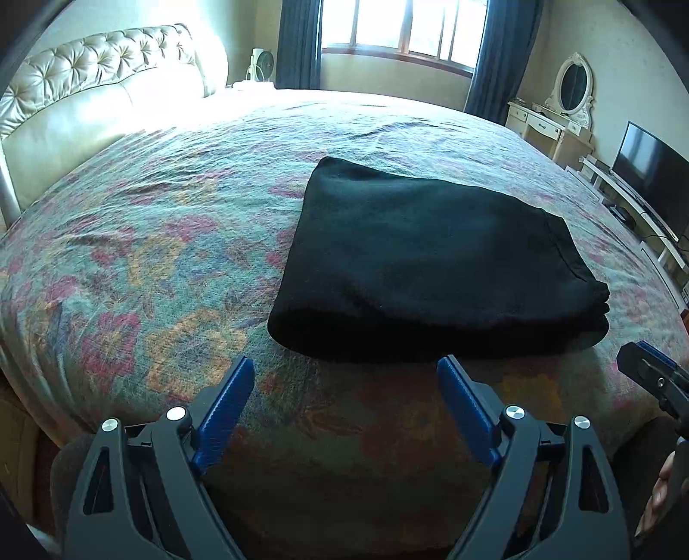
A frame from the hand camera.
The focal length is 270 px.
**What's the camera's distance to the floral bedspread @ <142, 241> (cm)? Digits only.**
22.8

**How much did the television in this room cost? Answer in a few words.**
Can't tell from the photo.

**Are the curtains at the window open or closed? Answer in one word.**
Open

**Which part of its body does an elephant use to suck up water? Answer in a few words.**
Its trunk.

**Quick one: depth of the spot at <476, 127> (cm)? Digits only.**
90.4

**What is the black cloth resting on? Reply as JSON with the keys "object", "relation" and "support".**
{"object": "black cloth", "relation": "on", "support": "bed"}

